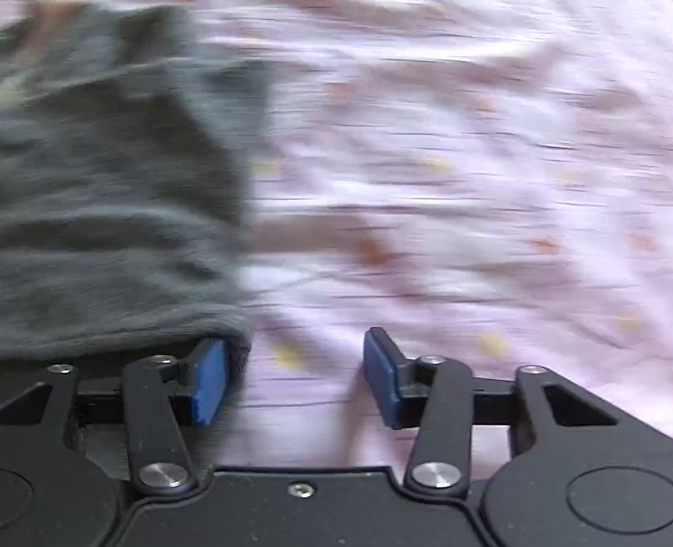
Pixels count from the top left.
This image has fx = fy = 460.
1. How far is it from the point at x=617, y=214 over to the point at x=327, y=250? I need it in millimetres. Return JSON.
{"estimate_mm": 158}
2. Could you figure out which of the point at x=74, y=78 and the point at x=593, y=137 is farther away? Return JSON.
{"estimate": "point at x=593, y=137"}
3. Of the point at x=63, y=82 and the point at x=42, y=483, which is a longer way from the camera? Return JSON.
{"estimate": "point at x=63, y=82"}
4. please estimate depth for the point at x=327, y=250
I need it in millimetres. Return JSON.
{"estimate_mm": 180}
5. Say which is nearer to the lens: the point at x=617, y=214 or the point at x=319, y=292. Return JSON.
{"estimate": "point at x=319, y=292"}
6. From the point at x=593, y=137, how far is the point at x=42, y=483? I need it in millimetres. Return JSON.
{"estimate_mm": 286}
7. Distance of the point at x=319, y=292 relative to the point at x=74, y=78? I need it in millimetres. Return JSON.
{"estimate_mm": 156}
